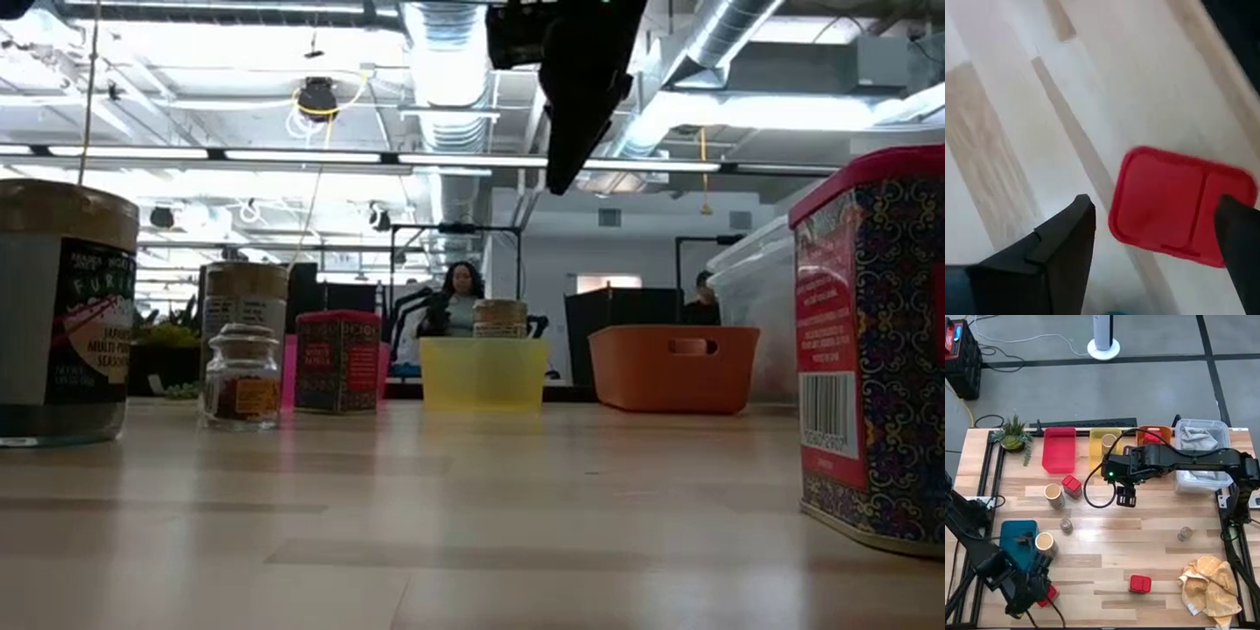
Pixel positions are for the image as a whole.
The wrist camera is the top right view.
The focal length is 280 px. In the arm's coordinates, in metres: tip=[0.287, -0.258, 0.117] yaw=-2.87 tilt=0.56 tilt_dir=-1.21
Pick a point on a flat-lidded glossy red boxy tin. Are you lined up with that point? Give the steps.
Flat-lidded glossy red boxy tin: at (1182, 204)
Spot straight below the gripper: (1152, 212)
Gap right in the picture ≈ 0.014 m
Gap up in the picture ≈ 0.003 m
Picture right, in the arm's axes = (cos(yaw), sin(yaw)) = (cos(-2.87), sin(-2.87)) = (-0.963, -0.268)
Picture up, in the arm's axes = (-sin(yaw), cos(yaw)) = (0.268, -0.963)
Move = gap right * picture right + gap up * picture up = 0.014 * (-0.963, -0.268) + 0.003 * (0.268, -0.963) = (-0.013, -0.007) m
Target = tip + move = (0.287, -0.258) + (-0.013, -0.007) = (0.274, -0.265) m
Length of the move = sqrt((-0.013)^2 + (-0.007)^2) = 0.015 m
Lined up (within 0.02 m)? 0.015 < 0.02, so yes
